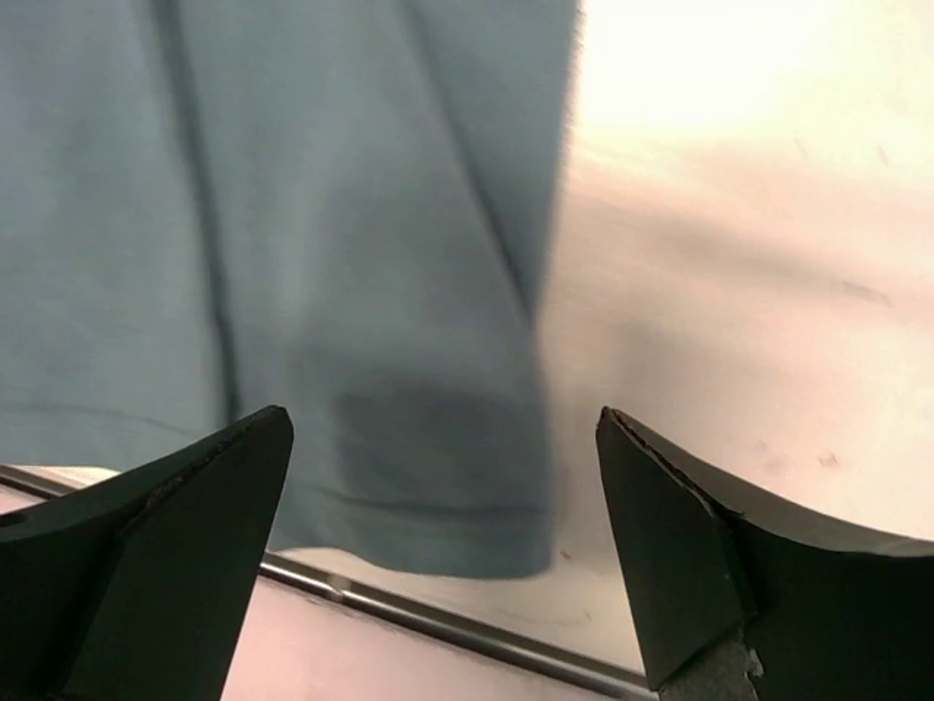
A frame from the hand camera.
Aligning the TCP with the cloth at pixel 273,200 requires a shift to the left.
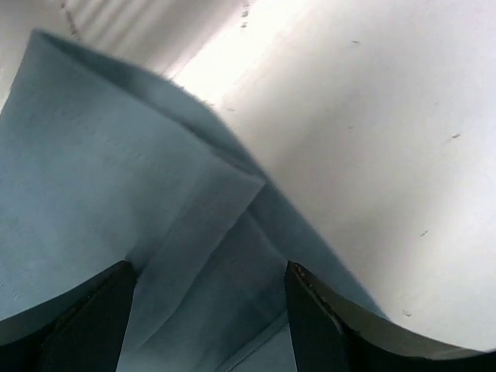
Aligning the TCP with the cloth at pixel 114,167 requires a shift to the left.
